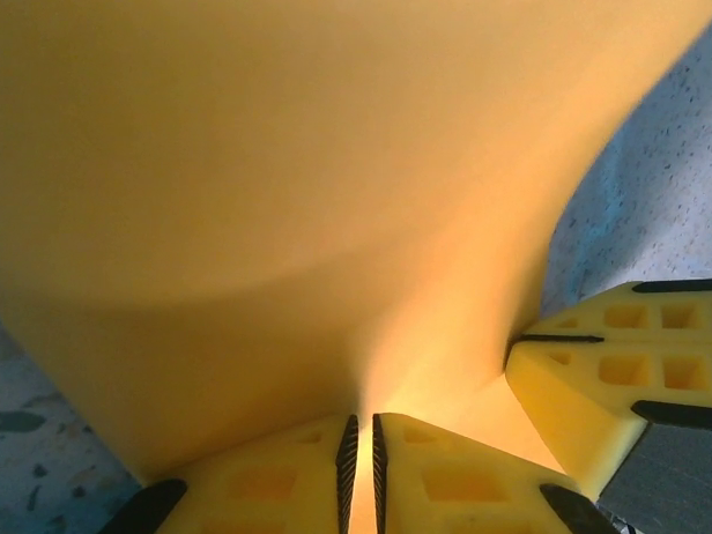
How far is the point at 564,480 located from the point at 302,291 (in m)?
0.05

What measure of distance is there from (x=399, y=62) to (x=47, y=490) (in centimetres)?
7.4

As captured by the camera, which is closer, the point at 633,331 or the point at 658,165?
the point at 633,331

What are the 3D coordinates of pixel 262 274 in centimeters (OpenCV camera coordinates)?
(-1.3, 0.1, 6.4)

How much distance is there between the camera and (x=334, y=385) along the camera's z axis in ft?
0.28

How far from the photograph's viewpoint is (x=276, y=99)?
2.21 inches

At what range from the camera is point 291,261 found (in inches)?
2.61

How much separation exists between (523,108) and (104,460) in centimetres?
9.3

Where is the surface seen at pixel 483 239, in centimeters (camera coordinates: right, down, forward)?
(2.8, -0.6, 9.8)

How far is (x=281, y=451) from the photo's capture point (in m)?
0.07

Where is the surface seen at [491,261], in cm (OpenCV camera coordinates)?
(3.1, -0.1, 10.4)

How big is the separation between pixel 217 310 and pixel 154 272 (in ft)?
0.04

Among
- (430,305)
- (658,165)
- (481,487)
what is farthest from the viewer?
(658,165)

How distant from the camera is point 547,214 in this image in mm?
114

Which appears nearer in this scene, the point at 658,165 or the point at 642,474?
the point at 642,474

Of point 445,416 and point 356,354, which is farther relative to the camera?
point 445,416

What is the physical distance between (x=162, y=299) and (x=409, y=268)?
45 mm

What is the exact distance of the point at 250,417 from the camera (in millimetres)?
73

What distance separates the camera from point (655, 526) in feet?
0.35

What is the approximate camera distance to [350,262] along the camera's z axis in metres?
0.07

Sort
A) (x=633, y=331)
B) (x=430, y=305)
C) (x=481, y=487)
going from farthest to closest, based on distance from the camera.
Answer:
(x=633, y=331), (x=430, y=305), (x=481, y=487)

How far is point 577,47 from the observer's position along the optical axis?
95 mm

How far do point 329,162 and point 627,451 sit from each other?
0.298ft
